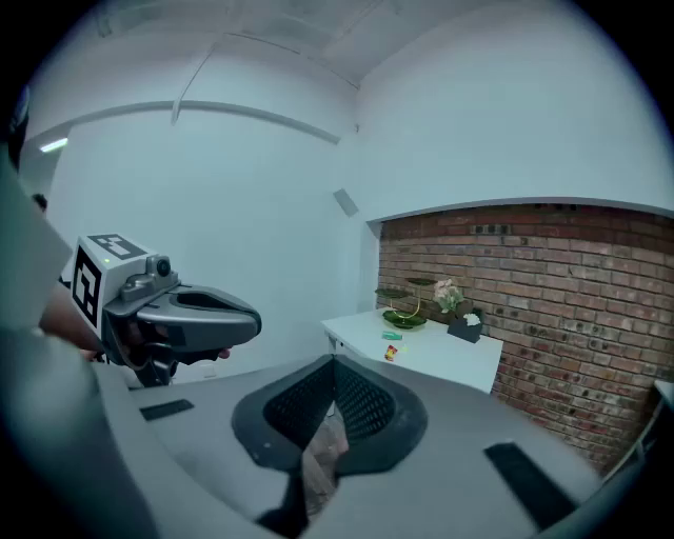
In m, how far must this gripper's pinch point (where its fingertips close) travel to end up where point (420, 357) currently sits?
0.608

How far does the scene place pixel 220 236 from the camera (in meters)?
0.791

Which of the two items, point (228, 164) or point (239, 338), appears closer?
point (239, 338)

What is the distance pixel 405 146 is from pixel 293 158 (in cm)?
77.6

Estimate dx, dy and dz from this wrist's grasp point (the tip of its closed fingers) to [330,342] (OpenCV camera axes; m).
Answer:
(-0.038, 0.329, 0.772)

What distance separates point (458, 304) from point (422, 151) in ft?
3.022

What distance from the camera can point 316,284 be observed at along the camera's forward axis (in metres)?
1.138

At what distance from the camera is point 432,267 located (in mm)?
921

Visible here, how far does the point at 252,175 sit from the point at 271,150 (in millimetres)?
239

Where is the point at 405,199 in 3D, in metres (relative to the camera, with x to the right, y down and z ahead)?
(0.424, -0.480, 0.893)

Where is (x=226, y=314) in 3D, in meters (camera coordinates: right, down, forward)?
(-0.095, 0.032, 0.119)

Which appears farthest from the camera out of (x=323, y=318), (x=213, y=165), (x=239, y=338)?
(x=323, y=318)

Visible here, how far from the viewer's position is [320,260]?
114.0 cm

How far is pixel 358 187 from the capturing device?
1.249 m

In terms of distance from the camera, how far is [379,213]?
107.1cm

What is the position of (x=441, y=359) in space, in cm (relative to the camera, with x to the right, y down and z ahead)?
(40.3, 32.3, 51.4)

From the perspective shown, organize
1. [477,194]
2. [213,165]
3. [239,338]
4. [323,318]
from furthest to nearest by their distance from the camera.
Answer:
[323,318] > [213,165] > [477,194] > [239,338]

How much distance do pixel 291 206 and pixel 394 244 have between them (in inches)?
31.35

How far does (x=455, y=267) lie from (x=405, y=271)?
13.55 inches

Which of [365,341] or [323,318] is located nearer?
[365,341]

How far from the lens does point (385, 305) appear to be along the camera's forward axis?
1233 millimetres

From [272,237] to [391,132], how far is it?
3.790 ft

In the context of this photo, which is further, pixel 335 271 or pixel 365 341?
pixel 335 271

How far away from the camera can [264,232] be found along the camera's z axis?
0.927 m

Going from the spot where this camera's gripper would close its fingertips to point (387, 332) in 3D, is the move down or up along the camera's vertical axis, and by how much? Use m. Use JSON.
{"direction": "down", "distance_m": 0.209}

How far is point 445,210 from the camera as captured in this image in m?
0.822

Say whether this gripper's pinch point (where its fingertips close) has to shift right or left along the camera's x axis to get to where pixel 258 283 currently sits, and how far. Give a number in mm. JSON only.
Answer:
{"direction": "left", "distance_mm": 488}
